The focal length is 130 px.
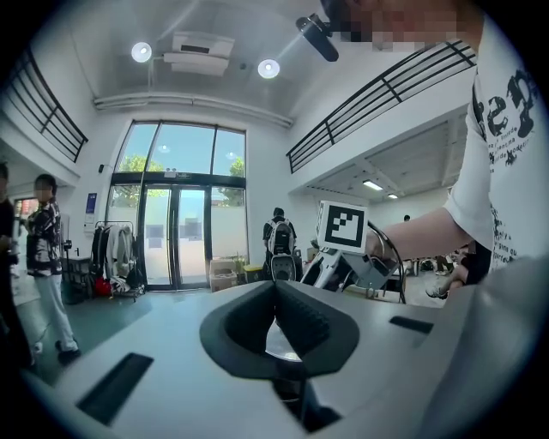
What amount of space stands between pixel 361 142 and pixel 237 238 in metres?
3.937

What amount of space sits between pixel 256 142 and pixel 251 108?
123.5cm

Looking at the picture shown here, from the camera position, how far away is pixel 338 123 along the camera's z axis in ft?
9.223

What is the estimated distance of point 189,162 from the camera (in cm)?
331.1

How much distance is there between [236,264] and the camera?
3252 millimetres

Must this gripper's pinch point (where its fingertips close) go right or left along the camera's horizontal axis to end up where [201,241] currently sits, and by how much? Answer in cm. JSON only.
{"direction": "left", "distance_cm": 200.1}

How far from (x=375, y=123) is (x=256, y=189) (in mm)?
3498

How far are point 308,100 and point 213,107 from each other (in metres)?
3.357

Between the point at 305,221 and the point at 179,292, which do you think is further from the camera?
the point at 305,221

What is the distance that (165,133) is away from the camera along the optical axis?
9.876 ft

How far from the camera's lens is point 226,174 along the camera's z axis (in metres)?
3.815

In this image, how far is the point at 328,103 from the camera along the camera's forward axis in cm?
296.4

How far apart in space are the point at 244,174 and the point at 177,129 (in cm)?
286.7

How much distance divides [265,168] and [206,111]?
2912mm

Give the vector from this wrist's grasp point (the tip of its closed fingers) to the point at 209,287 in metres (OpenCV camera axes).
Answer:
(-1.807, 1.878, 3.012)

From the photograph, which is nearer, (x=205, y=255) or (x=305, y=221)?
(x=205, y=255)

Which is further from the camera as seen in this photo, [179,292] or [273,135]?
[273,135]

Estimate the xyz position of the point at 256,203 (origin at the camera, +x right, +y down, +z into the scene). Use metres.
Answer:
(-0.544, -0.448, 3.920)

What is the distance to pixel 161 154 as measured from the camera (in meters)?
2.923

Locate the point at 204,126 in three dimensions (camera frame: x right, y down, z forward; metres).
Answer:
(-2.447, -3.215, 3.644)

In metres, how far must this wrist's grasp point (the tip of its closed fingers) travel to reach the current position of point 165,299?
3.667

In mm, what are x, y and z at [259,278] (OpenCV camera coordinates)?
(-360, 1428, 2898)

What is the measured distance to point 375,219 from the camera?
6.792 metres

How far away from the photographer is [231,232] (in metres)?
3.622

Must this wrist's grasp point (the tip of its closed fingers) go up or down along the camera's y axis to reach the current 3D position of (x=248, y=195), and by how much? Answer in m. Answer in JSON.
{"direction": "up", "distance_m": 0.731}
